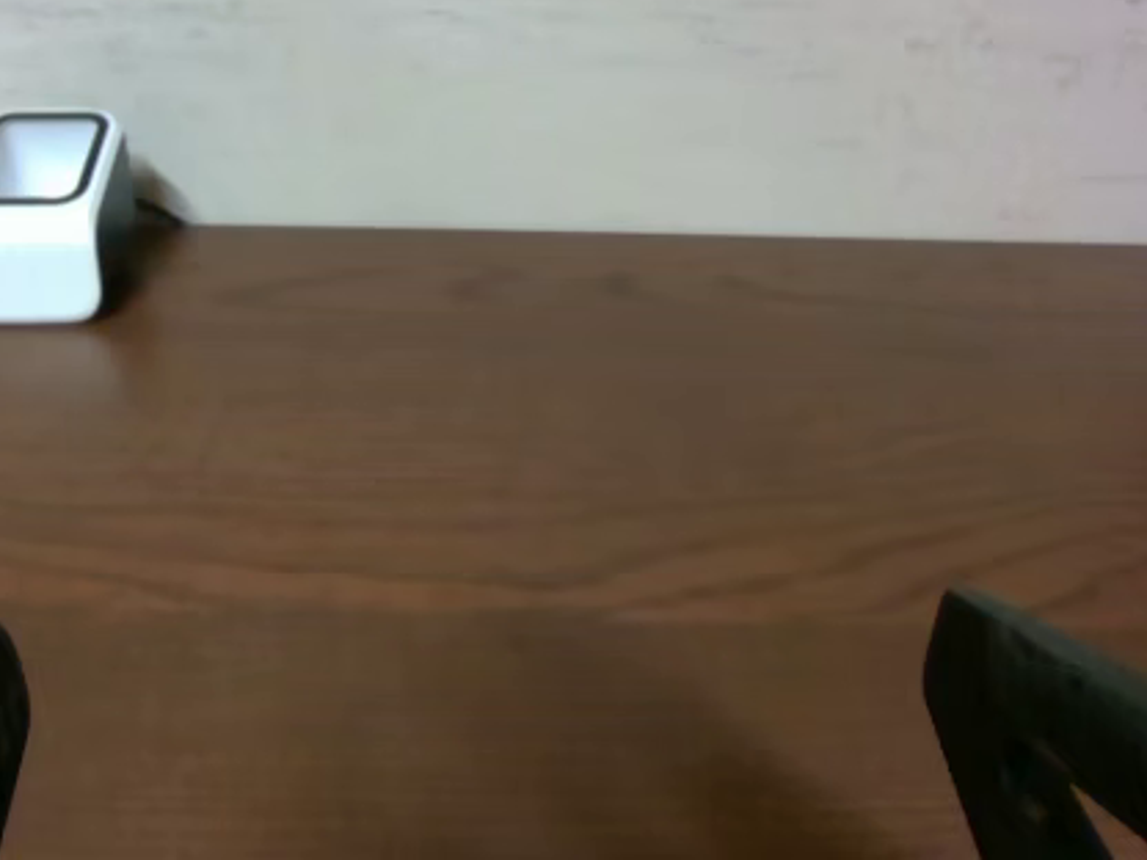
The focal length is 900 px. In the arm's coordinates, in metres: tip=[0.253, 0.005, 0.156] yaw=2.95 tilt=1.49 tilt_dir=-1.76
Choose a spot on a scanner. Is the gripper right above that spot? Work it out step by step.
Scanner: pixel (23, 219)
Where the gripper would land: below the picture
Gap right in the picture: about -0.227 m
Gap up in the picture: about 0.371 m
Picture right, in the arm's axes = (cos(yaw), sin(yaw)) = (cos(2.95), sin(2.95)) = (-0.982, 0.190)
Picture up, in the arm's axes = (-sin(yaw), cos(yaw)) = (-0.190, -0.982)
Move = gap right * picture right + gap up * picture up = -0.227 * (-0.982, 0.190) + 0.371 * (-0.190, -0.982) = (0.152, -0.407) m
Target = tip + move = (0.253, 0.005) + (0.152, -0.407) = (0.405, -0.402) m
Distance to move = sqrt(0.152^2 + (-0.407)^2) = 0.434 m
Lined up (within 0.02 m)? 0.434 >= 0.02, so no
